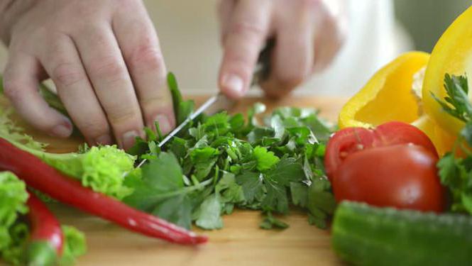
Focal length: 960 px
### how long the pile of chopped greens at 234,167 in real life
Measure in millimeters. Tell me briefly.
120 millimetres or so.

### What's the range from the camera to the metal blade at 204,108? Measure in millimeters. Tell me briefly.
713 millimetres from the camera.

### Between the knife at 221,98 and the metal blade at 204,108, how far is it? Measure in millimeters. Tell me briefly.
~49 millimetres

